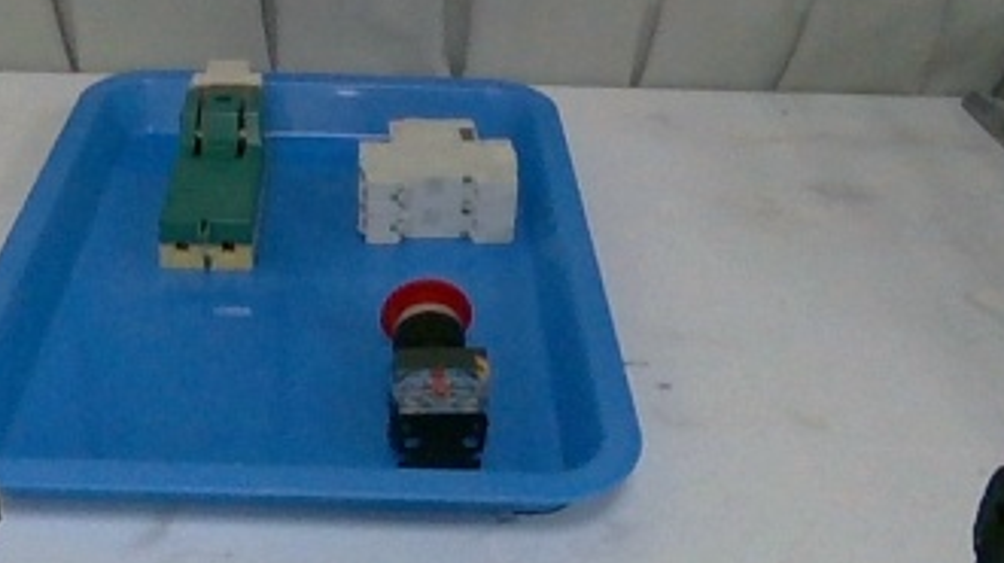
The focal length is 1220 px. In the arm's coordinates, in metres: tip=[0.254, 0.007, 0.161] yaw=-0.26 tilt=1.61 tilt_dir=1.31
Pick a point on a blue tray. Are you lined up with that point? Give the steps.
Blue tray: pixel (117, 369)
Going straight down, the gripper lands: below the picture
Offset right in the picture: about -0.103 m
Offset up in the picture: about 0.342 m
Picture right, in the arm's axes = (cos(yaw), sin(yaw)) = (cos(-0.26), sin(-0.26)) = (0.966, -0.257)
Picture up, in the arm's axes = (-sin(yaw), cos(yaw)) = (0.257, 0.966)
Move = offset right * picture right + offset up * picture up = -0.103 * (0.966, -0.257) + 0.342 * (0.257, 0.966) = (-0.012, 0.357) m
New position = tip + move = (0.254, 0.007) + (-0.012, 0.357) = (0.242, 0.364) m
Distance to move = sqrt((-0.012)^2 + 0.357^2) = 0.357 m
Lined up (within 0.02 m)? 0.357 >= 0.02, so no
